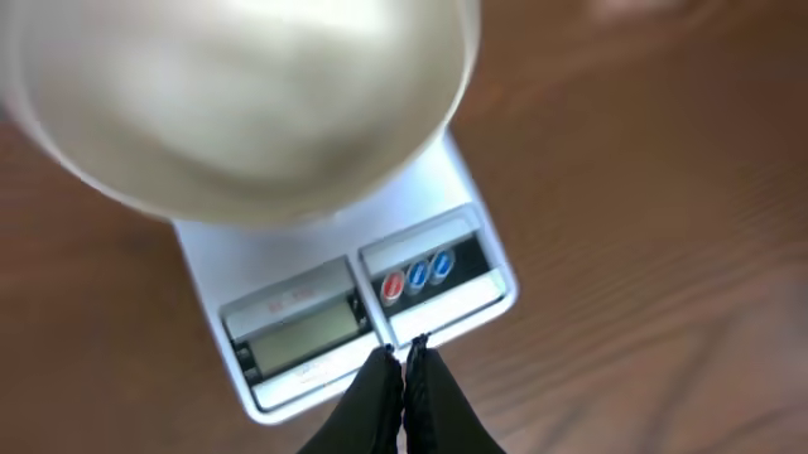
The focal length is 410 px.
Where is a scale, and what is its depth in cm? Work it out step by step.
Pixel: (470, 201)
Edges: (211, 328), (489, 219)
Size in the image = √((489 − 211)² + (328 − 219)²) = 299 px
Physical size ≈ 15.4 cm
Depth = focal length × physical size ÷ size in the image = 410 × 15.4 ÷ 299 = 21.1 cm
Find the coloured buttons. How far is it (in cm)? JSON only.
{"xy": [417, 274], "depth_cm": 21.9}
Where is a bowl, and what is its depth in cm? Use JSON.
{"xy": [253, 164], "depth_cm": 20.3}
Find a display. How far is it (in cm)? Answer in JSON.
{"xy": [303, 331], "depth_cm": 20.6}
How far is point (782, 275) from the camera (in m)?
0.268
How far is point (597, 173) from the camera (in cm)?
26.9
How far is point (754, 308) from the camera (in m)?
0.260
